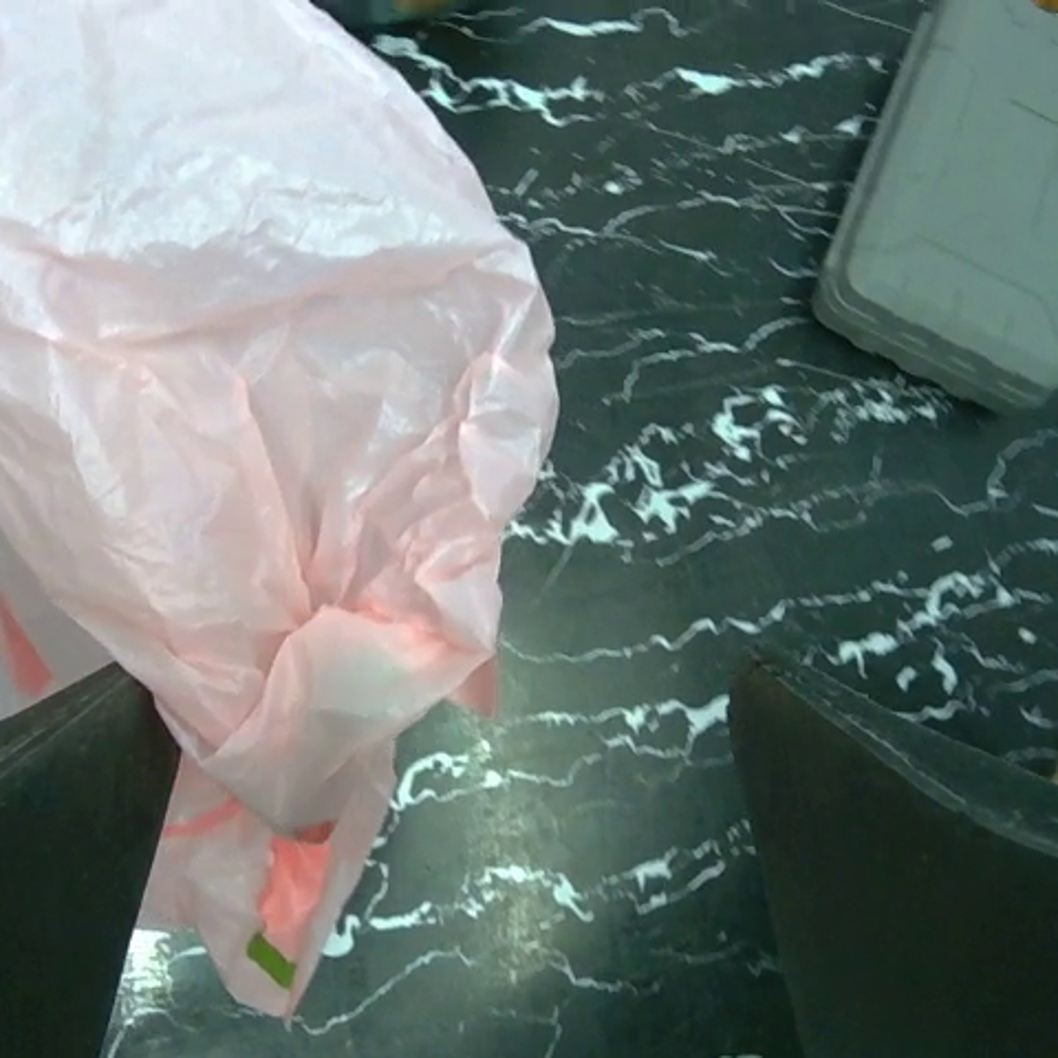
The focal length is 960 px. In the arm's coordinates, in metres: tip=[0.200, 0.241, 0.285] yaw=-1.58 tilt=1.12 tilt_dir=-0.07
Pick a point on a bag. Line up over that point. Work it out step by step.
Bag: at (208, 417)
Where the gripper would land: (454, 661)
Offset right in the picture ≈ -0.035 m
Offset up in the picture ≈ 0.029 m
Picture right, in the arm's axes = (cos(yaw), sin(yaw)) = (cos(-1.58), sin(-1.58)) = (-0.009, -1.000)
Picture up, in the arm's axes = (-sin(yaw), cos(yaw)) = (1.000, -0.009)
Move = offset right × picture right + offset up × picture up = -0.035 × (-0.009, -1.000) + 0.029 × (1.000, -0.009) = (0.029, 0.035) m
Target = tip + move = (0.200, 0.241) + (0.029, 0.035) = (0.229, 0.276) m
Length of the move = √(0.029² + 0.035²) = 0.045 m
Lined up before moving (within 0.02 m)? 0.045 ≥ 0.02, so no
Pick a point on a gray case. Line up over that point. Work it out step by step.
Gray case: at (999, 166)
Where the gripper would land: (454, 661)
Offset right in the picture ≈ 0.292 m
Offset up in the picture ≈ 0.262 m
Picture right, in the arm's axes = (cos(yaw), sin(yaw)) = (cos(-1.58), sin(-1.58)) = (-0.009, -1.000)
Picture up, in the arm's axes = (-sin(yaw), cos(yaw)) = (1.000, -0.009)
Move = offset right × picture right + offset up × picture up = 0.292 × (-0.009, -1.000) + 0.262 × (1.000, -0.009) = (0.259, -0.294) m
Target = tip + move = (0.200, 0.241) + (0.259, -0.294) = (0.459, -0.053) m
Length of the move = √(0.259² + (-0.294)²) = 0.392 m
Lined up before moving (within 0.02 m)? 0.392 ≥ 0.02, so no
